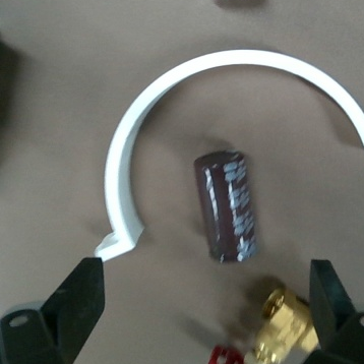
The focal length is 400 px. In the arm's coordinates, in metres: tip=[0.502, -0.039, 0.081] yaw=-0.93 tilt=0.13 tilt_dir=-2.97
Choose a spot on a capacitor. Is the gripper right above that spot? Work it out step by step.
Capacitor: pixel (228, 204)
Going straight down, the gripper lands at: (219, 220)
Gap right in the image ≈ 0.005 m
Gap up in the image ≈ 0.010 m
Image right, in the arm's axes = (cos(yaw), sin(yaw)) = (cos(-0.93), sin(-0.93)) = (0.598, -0.802)
Image up, in the arm's axes = (-sin(yaw), cos(yaw)) = (0.802, 0.598)
Move = gap right × image right + gap up × image up = 0.005 × (0.598, -0.802) + 0.010 × (0.802, 0.598) = (0.011, 0.002) m
Target = tip + move = (0.502, -0.039) + (0.011, 0.002) = (0.513, -0.037) m
Distance to move = √(0.011² + 0.002²) = 0.011 m
Lined up (within 0.02 m)? 0.011 < 0.02, so yes
